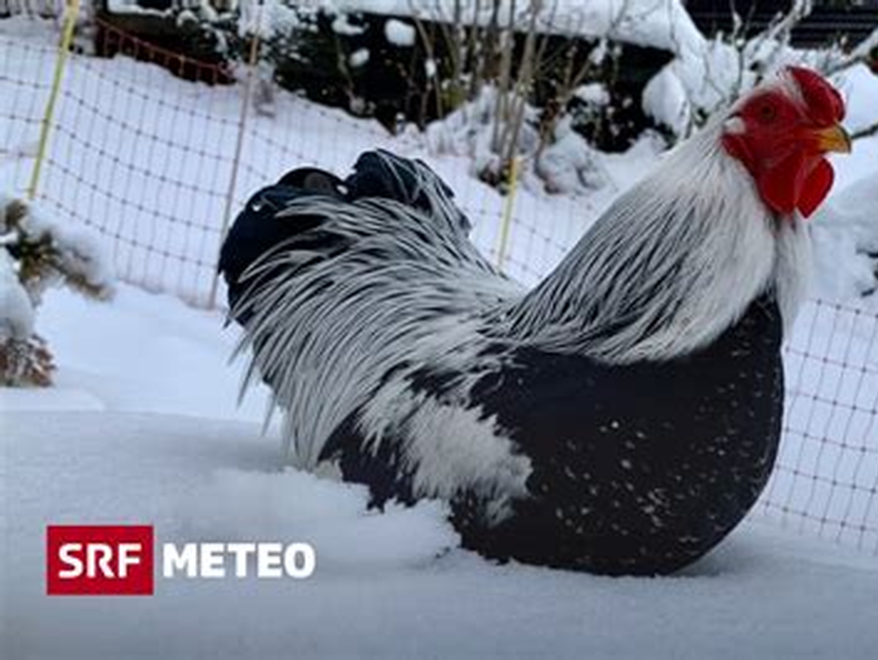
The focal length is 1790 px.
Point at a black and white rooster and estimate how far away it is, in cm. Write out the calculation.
Location: (554, 361)
Endpoints: (256, 375), (797, 306)
Apparent size = √((797 - 256)² + (375 - 306)²) = 545 px
True size ≈ 42.0 cm
Depth = focal length · true size / apparent size = 1790 · 42.0 / 545 = 137.9 cm
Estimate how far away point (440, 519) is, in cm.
135.8
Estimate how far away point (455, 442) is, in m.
1.375
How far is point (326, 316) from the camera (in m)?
1.620
